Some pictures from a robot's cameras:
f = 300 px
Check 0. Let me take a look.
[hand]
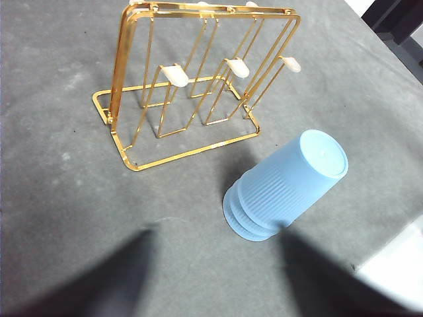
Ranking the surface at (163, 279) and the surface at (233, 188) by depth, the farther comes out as the surface at (233, 188).
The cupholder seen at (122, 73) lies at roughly 31.3 cm from the camera.
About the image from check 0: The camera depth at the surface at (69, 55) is 42.7 cm.
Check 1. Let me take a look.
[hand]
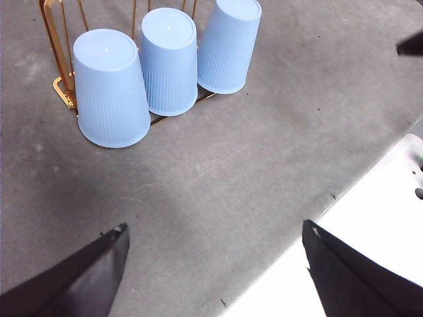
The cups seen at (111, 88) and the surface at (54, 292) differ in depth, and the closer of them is the surface at (54, 292).
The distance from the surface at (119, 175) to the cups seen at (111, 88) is 13.3 cm.
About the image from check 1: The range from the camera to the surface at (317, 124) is 49.8 cm.
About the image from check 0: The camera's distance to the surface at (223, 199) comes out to 39.8 cm.
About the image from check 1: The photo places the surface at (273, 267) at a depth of 37.2 cm.
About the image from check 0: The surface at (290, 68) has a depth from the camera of 35.0 cm.
